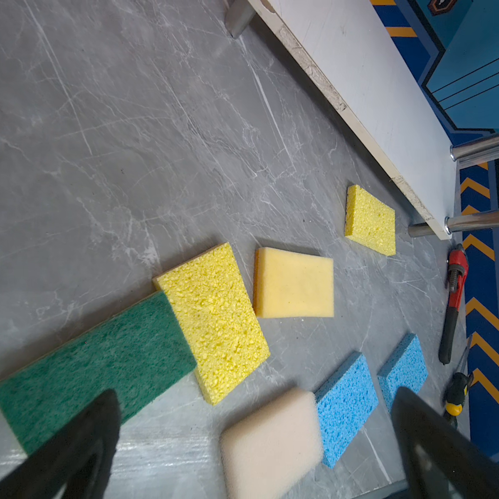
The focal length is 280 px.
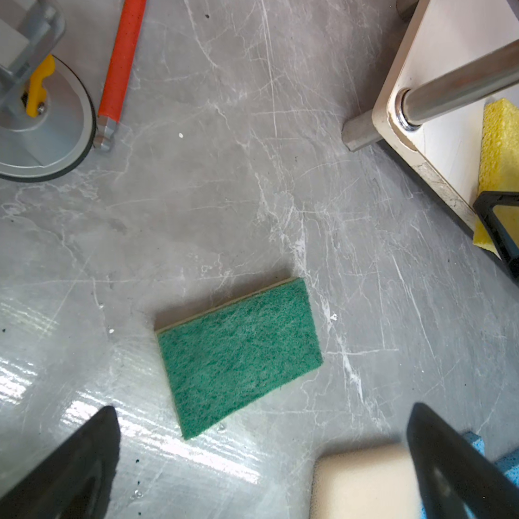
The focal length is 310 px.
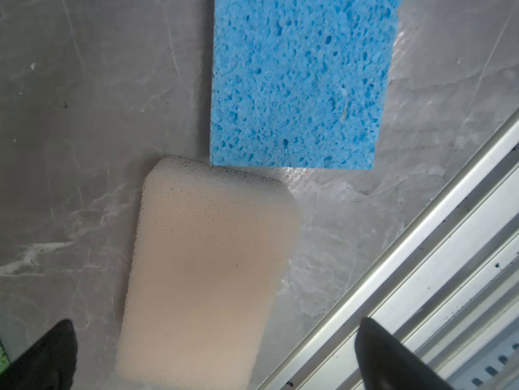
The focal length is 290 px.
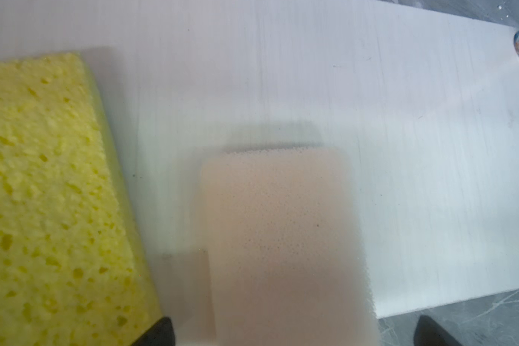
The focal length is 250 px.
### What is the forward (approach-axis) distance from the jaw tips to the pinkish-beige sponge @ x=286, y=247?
2.5cm

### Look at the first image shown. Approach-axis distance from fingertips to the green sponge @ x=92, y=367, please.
7.5cm

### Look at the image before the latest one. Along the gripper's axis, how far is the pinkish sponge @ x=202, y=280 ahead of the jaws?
3.6cm

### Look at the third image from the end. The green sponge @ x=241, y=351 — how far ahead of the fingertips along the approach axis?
10.0cm

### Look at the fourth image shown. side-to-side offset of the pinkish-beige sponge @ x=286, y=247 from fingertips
left 0.4cm

